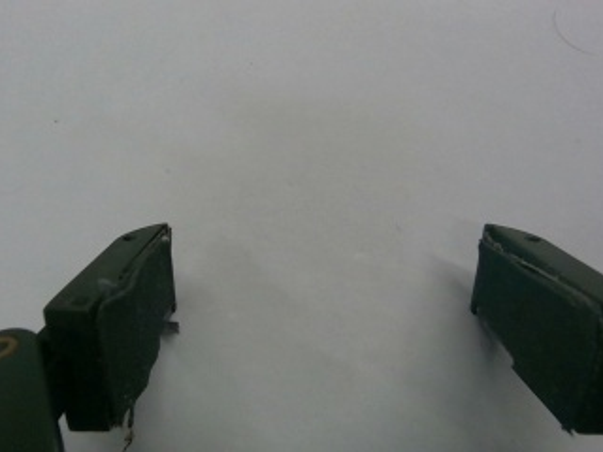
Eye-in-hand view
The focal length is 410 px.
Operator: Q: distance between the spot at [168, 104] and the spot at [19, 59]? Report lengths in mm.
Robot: 63mm
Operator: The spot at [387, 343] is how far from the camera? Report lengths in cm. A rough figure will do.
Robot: 10cm
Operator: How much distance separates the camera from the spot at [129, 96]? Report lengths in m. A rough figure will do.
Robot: 0.14m
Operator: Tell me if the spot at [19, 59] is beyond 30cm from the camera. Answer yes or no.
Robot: no
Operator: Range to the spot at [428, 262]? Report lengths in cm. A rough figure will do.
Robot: 11cm
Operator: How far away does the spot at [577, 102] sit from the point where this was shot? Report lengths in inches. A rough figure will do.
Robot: 6in
